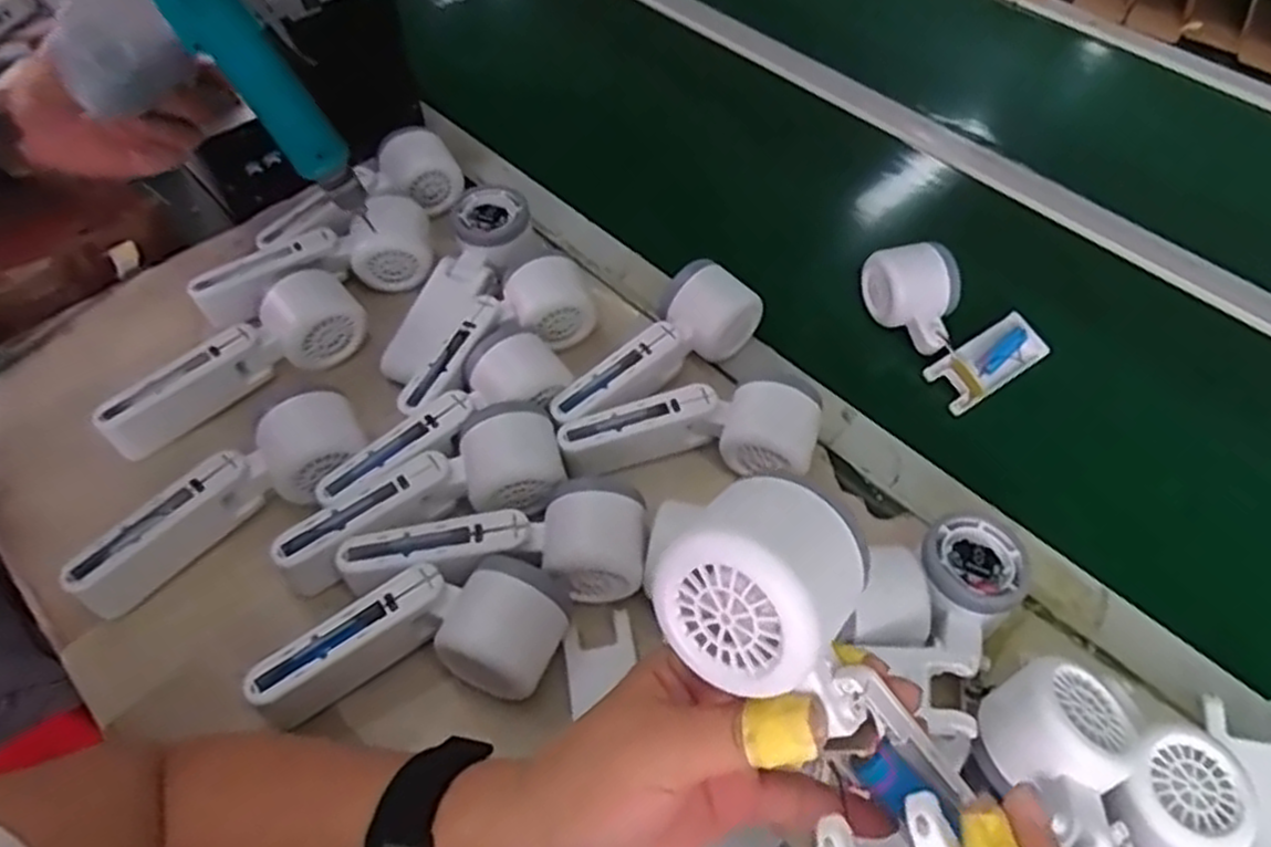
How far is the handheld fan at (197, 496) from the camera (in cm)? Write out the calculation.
Edge pixels: (86, 607), (352, 410)
Real size ≈ 19.2 cm
Size in the image = √((352 − 86)² + (607 − 410)²) = 331 px
Focal length ≈ 810 px
Distance from the camera = focal length × real size / size in the image = 810 × 19.2 / 331 = 47.0 cm
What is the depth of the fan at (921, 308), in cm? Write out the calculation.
Edge pixels: (884, 249), (1001, 388)
Real size ≈ 13.6 cm
Size in the image = √((1001 − 884)² + (388 − 249)²) = 182 px
Distance from the camera = focal length × real size / size in the image = 810 × 13.6 / 182 = 60.5 cm
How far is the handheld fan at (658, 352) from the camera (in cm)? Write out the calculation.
Edge pixels: (718, 264), (560, 424)
Real size ≈ 15.1 cm
Size in the image = √((718 − 560)² + (424 − 264)²) = 225 px
Distance from the camera = focal length × real size / size in the image = 810 × 15.1 / 225 = 54.4 cm
